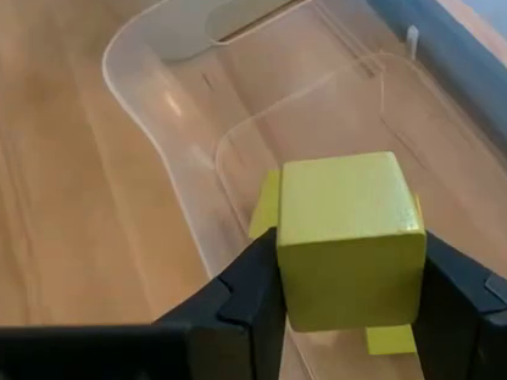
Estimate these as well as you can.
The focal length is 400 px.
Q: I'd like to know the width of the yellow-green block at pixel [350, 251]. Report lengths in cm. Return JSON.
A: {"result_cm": 3.0}
